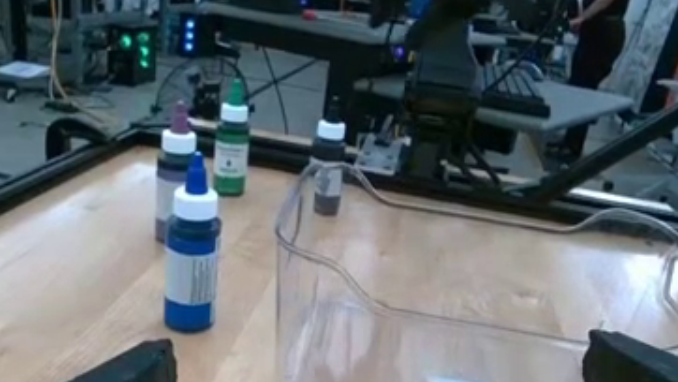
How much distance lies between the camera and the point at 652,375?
85mm

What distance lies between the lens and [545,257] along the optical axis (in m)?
0.616

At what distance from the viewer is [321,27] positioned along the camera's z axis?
120.0 centimetres

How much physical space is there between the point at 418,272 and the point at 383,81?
655 mm

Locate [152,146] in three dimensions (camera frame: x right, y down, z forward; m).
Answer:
(-0.237, -0.055, 0.769)

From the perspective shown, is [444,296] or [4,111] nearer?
[444,296]

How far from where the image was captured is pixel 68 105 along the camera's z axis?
378.1 cm

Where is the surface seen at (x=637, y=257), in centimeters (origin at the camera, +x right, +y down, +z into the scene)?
(31.9, 7.2, 65.3)

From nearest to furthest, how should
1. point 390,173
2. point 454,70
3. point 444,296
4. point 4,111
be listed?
point 444,296
point 454,70
point 390,173
point 4,111

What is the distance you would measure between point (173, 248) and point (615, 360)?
317 mm

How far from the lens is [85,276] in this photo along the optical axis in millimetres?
445

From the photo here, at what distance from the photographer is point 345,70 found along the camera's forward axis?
1.159m

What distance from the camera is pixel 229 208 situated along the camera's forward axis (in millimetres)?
611

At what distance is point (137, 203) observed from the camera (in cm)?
58.9

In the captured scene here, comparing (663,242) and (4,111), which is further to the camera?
(4,111)

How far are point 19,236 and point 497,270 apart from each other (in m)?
0.420

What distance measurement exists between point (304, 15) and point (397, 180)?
664 millimetres

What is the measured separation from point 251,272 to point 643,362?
41.9cm

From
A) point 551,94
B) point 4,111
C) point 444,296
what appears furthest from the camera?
point 4,111

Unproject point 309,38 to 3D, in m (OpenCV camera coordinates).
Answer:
(-0.057, -0.289, 1.185)

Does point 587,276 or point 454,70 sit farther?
point 454,70

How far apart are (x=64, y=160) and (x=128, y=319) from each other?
0.304 meters

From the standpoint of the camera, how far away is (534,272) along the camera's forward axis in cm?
57.6
